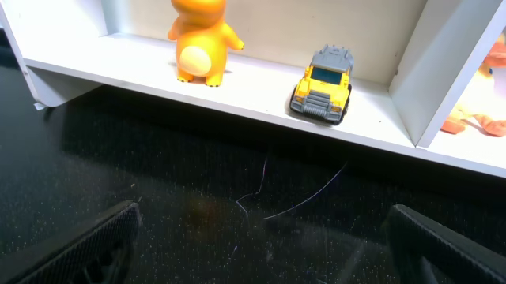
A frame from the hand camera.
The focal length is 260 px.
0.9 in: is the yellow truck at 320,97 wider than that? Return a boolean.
true

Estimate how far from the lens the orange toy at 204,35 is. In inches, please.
About 12.1 in.

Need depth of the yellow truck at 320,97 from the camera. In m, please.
The yellow truck at 320,97 sits about 0.272 m away.

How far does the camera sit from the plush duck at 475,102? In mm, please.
About 304 mm from the camera.

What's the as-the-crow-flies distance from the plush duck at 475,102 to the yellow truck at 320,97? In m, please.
Looks like 0.198 m.

